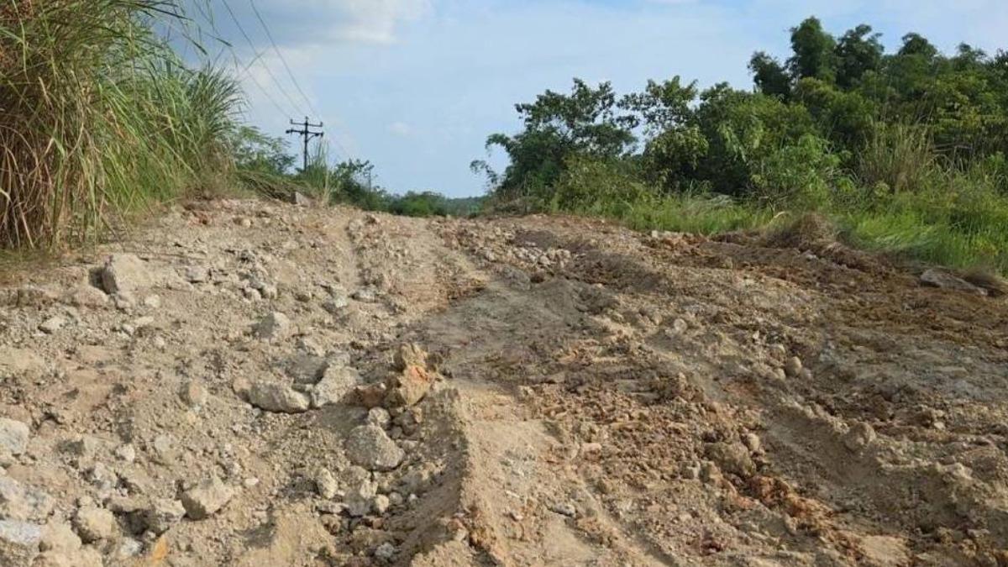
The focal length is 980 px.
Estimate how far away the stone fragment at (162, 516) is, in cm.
287.5
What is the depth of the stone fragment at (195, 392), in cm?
348.5
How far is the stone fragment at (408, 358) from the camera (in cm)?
380.1
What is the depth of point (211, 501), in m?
2.945
